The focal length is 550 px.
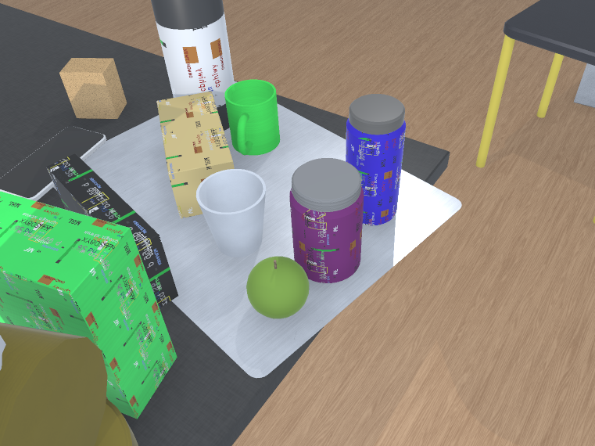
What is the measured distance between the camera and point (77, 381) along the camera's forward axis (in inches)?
13.65

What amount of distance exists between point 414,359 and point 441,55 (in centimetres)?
147.1

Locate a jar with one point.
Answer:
(377, 152)

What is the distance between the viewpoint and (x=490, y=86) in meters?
2.077

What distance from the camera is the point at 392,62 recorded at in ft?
7.356

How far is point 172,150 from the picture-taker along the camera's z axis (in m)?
0.639

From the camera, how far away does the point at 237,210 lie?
0.627m

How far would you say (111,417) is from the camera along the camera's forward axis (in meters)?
0.440

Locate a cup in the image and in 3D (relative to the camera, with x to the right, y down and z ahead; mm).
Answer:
(234, 197), at (-71, -29, 617)

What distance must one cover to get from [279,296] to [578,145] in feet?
5.327

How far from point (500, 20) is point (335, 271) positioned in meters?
2.319

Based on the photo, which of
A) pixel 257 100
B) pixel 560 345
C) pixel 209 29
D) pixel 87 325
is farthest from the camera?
pixel 560 345

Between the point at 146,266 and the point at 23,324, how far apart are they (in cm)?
12.1

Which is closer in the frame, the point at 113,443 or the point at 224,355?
the point at 113,443

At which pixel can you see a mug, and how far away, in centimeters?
(252, 116), 69.9 centimeters

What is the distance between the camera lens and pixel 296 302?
0.516 metres

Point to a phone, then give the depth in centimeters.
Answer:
(34,166), 73.2 centimeters

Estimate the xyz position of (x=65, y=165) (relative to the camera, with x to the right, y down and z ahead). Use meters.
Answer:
(-0.250, -0.062, 0.590)

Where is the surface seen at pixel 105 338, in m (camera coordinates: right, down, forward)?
(-0.141, 0.085, 0.403)

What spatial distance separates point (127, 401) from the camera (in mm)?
454

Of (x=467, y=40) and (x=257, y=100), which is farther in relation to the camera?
(x=467, y=40)
